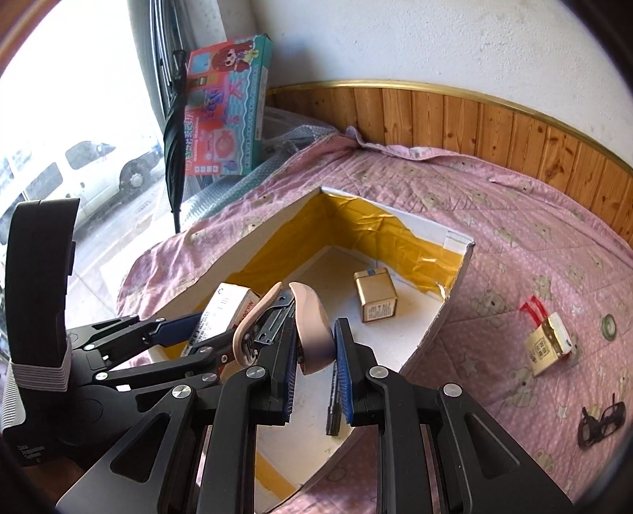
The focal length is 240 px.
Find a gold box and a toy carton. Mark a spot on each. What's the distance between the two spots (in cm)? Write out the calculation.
Gold box: at (374, 295), depth ≈ 28.2 cm
Toy carton: at (225, 106), depth ≈ 60.8 cm
Difference across the image ≈ 62.6 cm
Depth difference = 60.8 - 28.2 = 32.6 cm
Total distance = √(difference across the image² + depth difference²) = √(62.6² + 32.6²) = 70.6 cm
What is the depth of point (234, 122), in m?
0.627
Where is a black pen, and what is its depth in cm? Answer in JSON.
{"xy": [331, 411], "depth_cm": 23.0}
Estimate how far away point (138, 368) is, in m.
0.088
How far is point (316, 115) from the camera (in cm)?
74.3
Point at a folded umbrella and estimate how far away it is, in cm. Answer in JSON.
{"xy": [174, 130], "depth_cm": 55.7}
